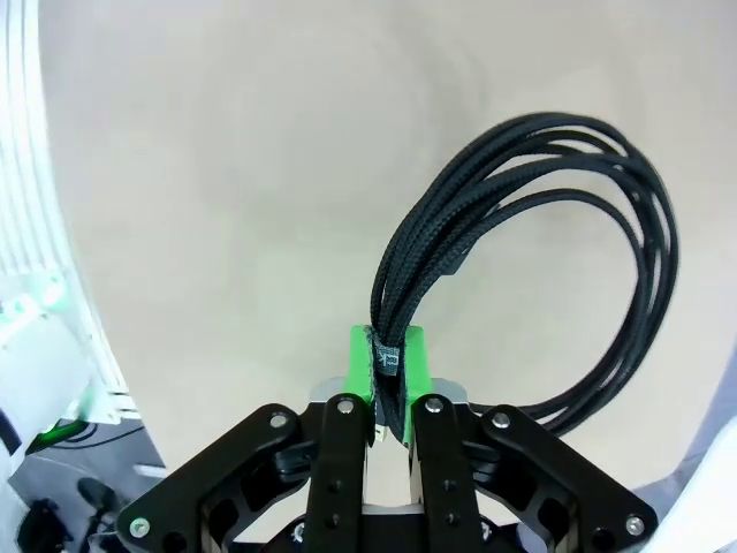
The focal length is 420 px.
Of the spot at (333,75) and the spot at (617,519), is the latter farther from the camera?
(A) No
(B) Yes
(A) No

For the spot at (686,90) and the spot at (674,205), which is farther from the camera?
(A) the spot at (674,205)
(B) the spot at (686,90)
(A) the spot at (674,205)

How far would I have to move to get from the spot at (617,519) to the spot at (674,205) in a straight line?
(A) 45.8cm
(B) 27.6cm
(B) 27.6cm

